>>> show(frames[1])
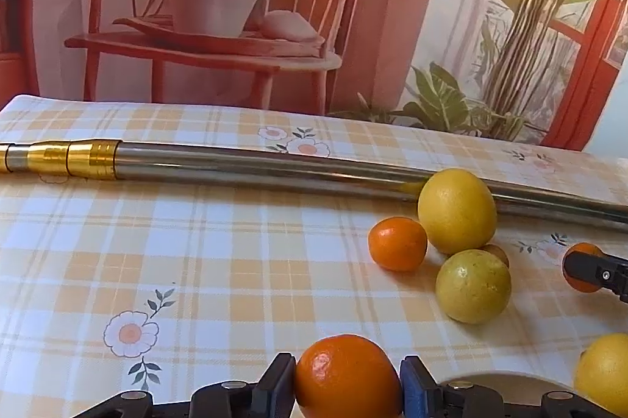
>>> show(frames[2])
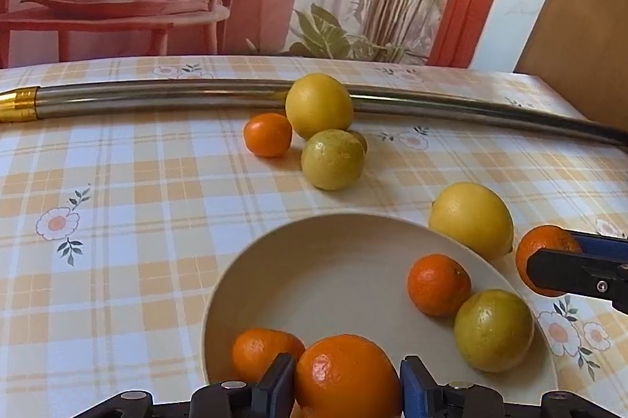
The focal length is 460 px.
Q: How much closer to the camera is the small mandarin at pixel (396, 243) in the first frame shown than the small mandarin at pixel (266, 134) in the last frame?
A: 5.1 centimetres.
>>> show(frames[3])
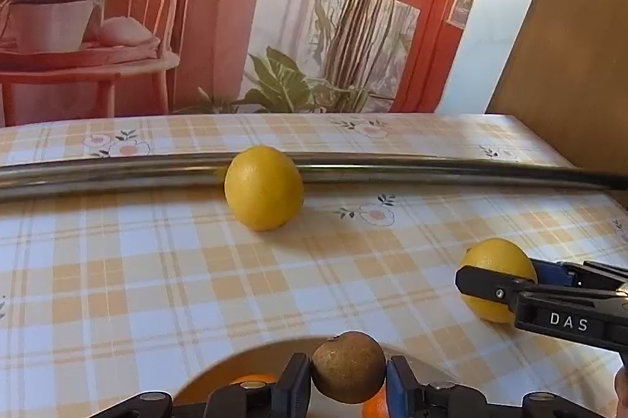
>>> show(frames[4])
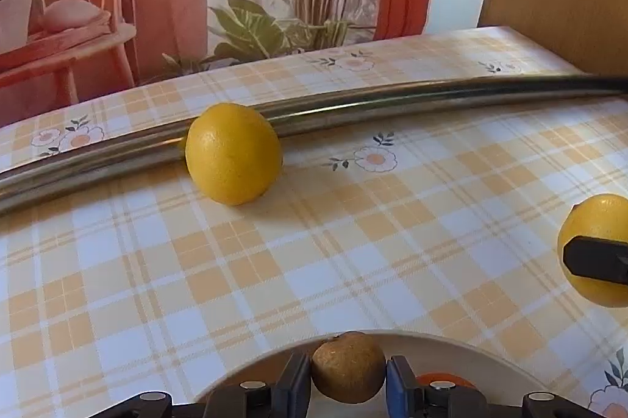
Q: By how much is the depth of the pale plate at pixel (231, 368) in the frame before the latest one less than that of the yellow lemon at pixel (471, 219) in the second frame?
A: 8.4 centimetres.
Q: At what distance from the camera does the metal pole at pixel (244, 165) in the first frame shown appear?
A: 32.2 centimetres.
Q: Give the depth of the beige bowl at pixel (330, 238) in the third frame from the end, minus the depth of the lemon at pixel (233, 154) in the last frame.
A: 4.4 centimetres.
